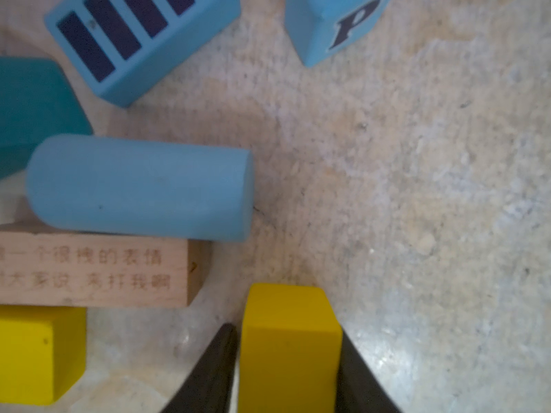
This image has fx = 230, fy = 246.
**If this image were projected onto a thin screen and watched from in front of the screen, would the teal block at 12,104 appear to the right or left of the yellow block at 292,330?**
left

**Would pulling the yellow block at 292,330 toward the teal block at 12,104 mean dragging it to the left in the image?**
yes

